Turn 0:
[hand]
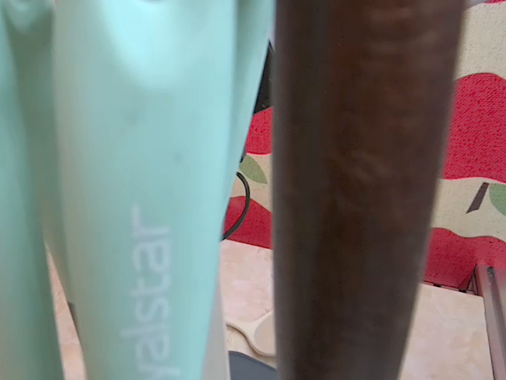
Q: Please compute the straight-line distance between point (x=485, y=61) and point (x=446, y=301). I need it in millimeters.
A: 278 millimeters.
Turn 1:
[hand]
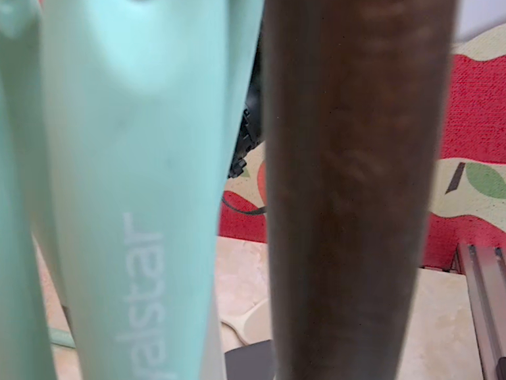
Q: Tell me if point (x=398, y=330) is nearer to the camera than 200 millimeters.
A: Yes.
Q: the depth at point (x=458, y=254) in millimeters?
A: 709 millimeters.
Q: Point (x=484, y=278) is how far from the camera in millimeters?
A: 654 millimeters.
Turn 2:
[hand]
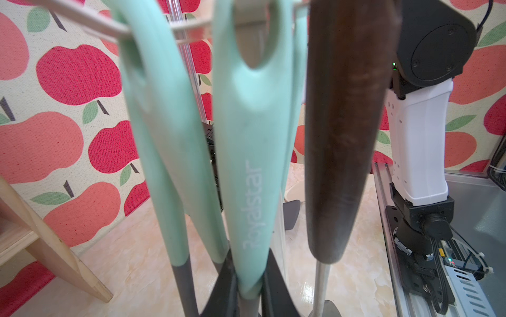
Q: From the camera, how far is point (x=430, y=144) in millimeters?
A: 233 millimeters.
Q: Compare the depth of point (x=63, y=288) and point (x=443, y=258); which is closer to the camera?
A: Point (x=443, y=258).
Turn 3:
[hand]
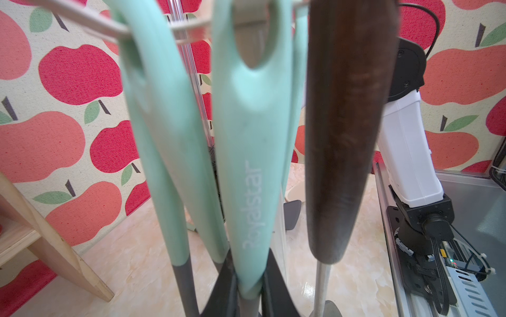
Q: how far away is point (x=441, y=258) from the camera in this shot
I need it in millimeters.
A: 314 millimeters.
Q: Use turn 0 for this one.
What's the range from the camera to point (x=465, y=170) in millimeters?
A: 667 millimeters.
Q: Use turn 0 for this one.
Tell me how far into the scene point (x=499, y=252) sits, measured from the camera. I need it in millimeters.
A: 702 millimeters.
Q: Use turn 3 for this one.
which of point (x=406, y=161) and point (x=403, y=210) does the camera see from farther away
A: Point (x=403, y=210).
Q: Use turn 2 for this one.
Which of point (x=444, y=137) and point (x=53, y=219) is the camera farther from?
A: Point (x=53, y=219).
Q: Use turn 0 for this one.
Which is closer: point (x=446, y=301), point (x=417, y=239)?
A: Point (x=417, y=239).
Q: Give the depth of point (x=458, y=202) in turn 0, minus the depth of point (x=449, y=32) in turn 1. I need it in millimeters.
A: 631 millimeters.
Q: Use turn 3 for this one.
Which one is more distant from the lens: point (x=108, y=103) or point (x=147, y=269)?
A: Point (x=108, y=103).
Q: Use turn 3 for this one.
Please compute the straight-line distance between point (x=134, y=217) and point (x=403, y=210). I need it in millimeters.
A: 693 millimeters.
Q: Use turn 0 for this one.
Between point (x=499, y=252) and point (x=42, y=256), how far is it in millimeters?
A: 734 millimeters.
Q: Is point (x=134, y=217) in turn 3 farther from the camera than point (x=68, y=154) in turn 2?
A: Yes.
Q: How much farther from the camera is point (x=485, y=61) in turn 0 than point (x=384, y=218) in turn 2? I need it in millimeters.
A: 164 millimeters.
